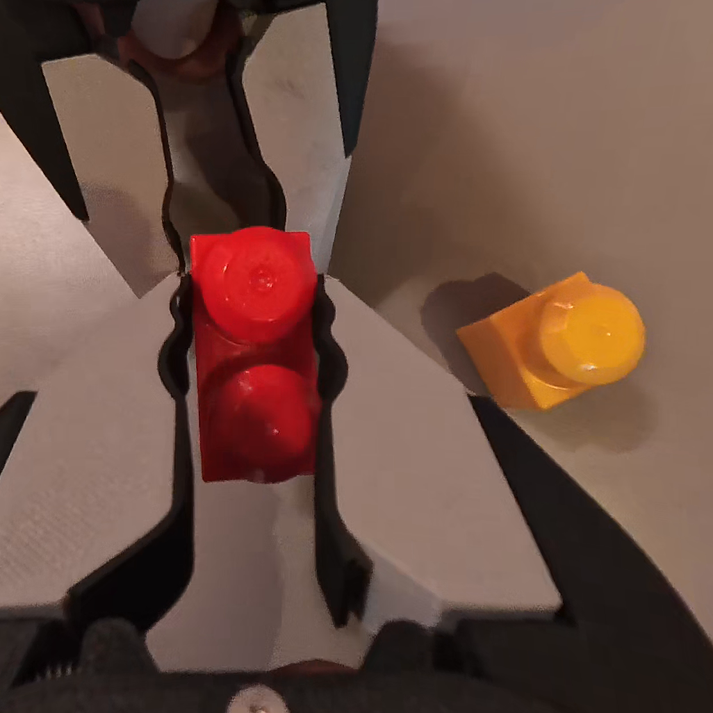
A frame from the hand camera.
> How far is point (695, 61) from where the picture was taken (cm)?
Depth: 22.8 cm.
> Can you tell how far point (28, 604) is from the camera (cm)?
Somewhere near 5.8 cm.
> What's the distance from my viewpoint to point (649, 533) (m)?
Estimated at 0.216 m.
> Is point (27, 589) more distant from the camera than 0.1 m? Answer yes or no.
no
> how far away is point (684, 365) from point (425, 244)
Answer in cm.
approx 9.8 cm
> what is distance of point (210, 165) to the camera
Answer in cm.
Somewhere near 20.6 cm.
